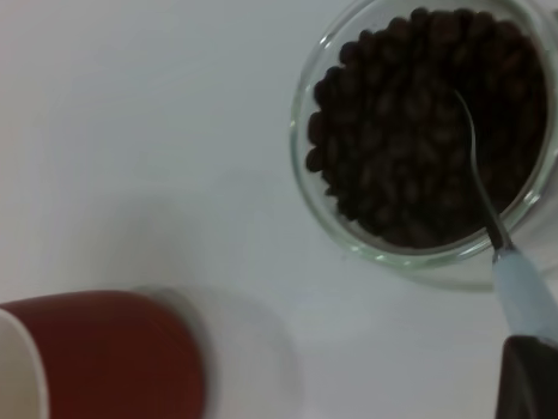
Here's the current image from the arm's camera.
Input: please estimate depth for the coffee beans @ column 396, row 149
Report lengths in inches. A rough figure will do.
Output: The camera is 9 inches from the coffee beans @ column 396, row 149.
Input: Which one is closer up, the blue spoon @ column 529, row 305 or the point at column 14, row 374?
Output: The blue spoon @ column 529, row 305 is closer.
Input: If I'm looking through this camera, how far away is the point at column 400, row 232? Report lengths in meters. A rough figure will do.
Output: Somewhere near 0.22 meters.
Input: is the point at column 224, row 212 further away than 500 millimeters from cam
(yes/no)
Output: No
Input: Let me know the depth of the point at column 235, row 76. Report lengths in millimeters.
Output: The point at column 235, row 76 sits about 358 millimeters away.
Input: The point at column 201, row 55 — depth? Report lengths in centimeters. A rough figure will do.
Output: About 37 centimeters.
